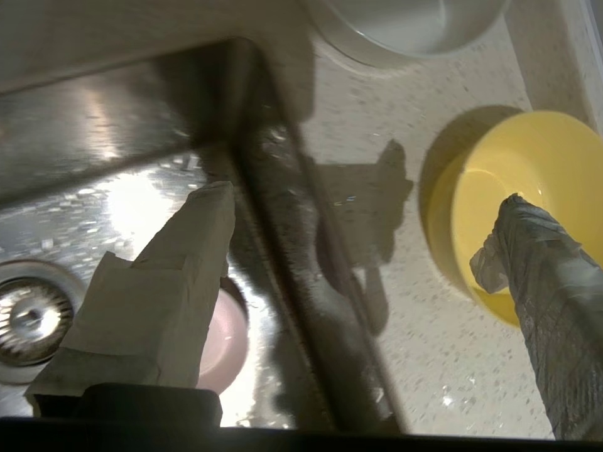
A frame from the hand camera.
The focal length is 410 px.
### What's the depth of the surface at (583, 159) in this frame?
(A) 5.0 inches
(B) 9.6 inches
B

### Depth check: which is nearer the camera, the surface at (252, 199) or the surface at (392, 225)?
(A) the surface at (392, 225)
(B) the surface at (252, 199)
A

### What distance separates the yellow bowl at pixel (552, 182) from the camera?
(A) 17.0 inches
(B) 27.7 inches
(C) 6.4 inches
(D) 10.4 inches
D

### How far is the yellow bowl at pixel (552, 182) located from the surface at (252, 199)?
(A) 11.1 inches
(B) 7.2 inches
A

### Estimate depth: the surface at (405, 240).
(A) 9.9 inches
(B) 17.8 inches
(C) 32.0 inches
A

### what is distance of the surface at (360, 208) to the camera
(A) 16.1 inches
(B) 9.7 inches
(C) 26.6 inches
(D) 5.9 inches
B

### Could you check which is nearer to the camera, the surface at (457, 112) or the surface at (211, 170)?
(A) the surface at (457, 112)
(B) the surface at (211, 170)
A

